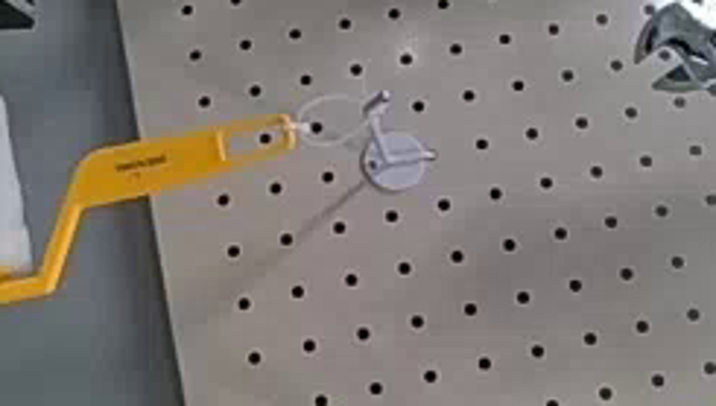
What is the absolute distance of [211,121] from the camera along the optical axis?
1.170 ft

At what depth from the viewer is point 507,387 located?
1.062ft

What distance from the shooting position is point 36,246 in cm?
36.7

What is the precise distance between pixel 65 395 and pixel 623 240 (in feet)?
1.060

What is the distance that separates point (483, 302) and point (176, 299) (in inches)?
6.42

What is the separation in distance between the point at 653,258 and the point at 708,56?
113 mm

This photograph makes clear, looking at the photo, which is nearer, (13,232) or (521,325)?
(13,232)

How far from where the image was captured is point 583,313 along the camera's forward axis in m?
0.335

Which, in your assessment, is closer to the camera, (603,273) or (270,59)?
(603,273)

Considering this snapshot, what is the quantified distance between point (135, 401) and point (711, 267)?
1.069ft

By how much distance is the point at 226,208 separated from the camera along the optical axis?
1.129ft

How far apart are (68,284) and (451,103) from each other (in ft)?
0.804

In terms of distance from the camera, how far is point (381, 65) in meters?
0.367

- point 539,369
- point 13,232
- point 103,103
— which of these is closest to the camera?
point 13,232

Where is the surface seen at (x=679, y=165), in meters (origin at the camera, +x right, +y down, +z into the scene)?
(0.178, -0.021, 0.357)

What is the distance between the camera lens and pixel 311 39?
1.215ft

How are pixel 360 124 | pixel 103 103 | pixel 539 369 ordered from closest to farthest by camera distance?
pixel 539 369
pixel 360 124
pixel 103 103

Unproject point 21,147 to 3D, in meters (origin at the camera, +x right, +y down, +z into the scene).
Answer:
(-0.206, -0.034, 0.383)

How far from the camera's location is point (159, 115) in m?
0.357

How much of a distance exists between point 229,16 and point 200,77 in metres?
0.041

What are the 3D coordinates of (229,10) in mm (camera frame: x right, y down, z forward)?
(-75, -111, 374)

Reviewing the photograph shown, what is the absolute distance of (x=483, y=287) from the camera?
33.7 cm

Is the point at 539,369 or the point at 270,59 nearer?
the point at 539,369
